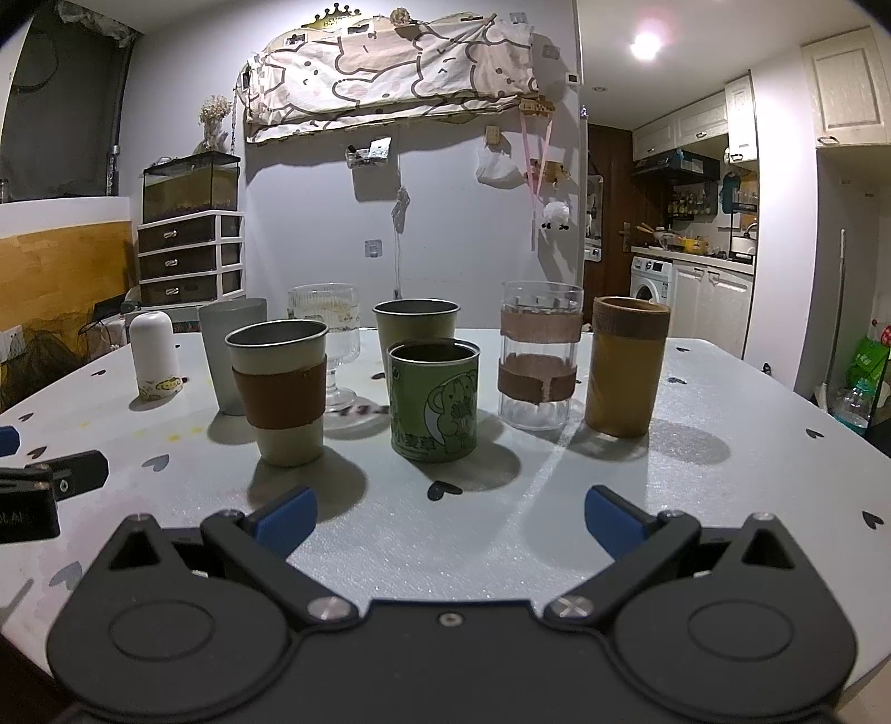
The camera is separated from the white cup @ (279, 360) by 26.8 centimetres.
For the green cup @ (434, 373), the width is 6.8 centimetres.
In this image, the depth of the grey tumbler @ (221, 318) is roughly 34.8 centimetres.
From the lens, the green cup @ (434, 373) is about 30.0 centimetres away.
